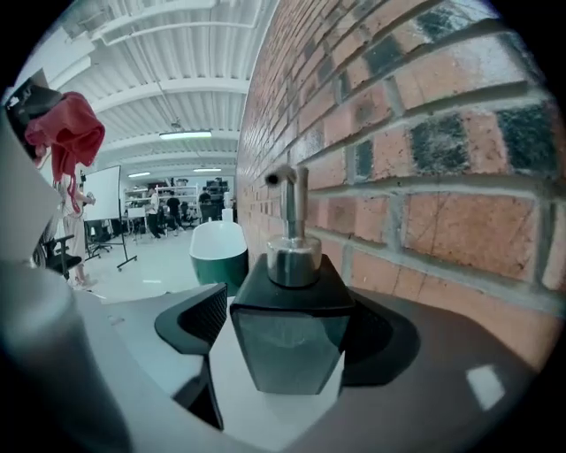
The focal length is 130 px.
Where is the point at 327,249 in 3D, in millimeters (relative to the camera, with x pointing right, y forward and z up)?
(72, 197, -39)

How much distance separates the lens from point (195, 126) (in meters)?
2.496

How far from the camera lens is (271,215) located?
47.3 centimetres

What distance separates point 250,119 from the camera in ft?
3.190

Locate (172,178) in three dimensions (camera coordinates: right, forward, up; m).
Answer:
(-3.955, 4.019, 1.688)

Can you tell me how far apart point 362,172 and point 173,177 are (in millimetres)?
5774

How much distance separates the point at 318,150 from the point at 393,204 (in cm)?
14.7

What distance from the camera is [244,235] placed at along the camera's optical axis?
5.166ft

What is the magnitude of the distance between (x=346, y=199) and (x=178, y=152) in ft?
17.586

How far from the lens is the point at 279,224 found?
394mm

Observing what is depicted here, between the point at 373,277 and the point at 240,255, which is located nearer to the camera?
the point at 373,277

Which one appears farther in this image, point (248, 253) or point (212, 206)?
point (212, 206)

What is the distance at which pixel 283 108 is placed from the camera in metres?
0.319

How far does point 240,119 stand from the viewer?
8.273 feet

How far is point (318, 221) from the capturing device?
216mm

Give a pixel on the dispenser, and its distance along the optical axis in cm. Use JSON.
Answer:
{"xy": [286, 333], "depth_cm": 7.7}

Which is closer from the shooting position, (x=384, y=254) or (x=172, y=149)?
(x=384, y=254)

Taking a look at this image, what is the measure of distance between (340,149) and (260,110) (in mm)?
719
